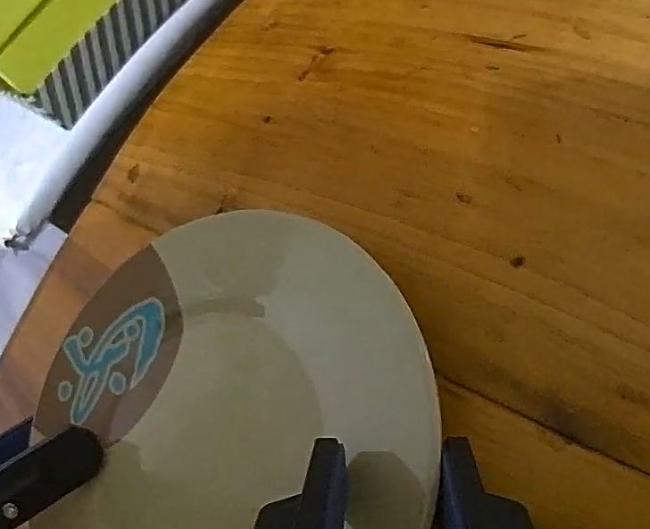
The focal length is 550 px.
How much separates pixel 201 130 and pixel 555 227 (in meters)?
0.162

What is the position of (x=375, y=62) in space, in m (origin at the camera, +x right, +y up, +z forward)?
(0.019, 0.081, 0.208)

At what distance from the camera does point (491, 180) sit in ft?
0.517

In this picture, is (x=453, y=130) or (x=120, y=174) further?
(x=120, y=174)

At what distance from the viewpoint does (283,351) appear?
146 mm

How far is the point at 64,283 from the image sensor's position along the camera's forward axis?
23.9 centimetres

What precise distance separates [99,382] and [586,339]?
15.2 centimetres

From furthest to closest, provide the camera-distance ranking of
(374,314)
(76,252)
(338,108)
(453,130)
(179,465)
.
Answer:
(76,252)
(338,108)
(453,130)
(179,465)
(374,314)

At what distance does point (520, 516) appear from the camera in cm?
8.3

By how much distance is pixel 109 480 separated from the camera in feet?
0.521

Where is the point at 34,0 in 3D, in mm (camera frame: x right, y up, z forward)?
(-194, 176, 295)

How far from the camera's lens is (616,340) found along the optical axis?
0.120 meters

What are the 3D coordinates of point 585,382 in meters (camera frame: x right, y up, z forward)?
(0.062, -0.028, 0.119)

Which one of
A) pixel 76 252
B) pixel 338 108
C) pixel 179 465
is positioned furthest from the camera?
pixel 76 252

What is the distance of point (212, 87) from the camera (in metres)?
0.253

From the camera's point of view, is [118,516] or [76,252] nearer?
[118,516]

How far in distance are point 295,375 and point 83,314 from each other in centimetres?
9.1

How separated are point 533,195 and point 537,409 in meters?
0.062

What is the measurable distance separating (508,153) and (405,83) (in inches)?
2.15

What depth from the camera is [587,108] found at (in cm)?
15.4

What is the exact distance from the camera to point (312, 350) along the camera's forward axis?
14.0cm

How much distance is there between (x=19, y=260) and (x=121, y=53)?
821mm

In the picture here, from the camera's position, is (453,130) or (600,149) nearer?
(600,149)
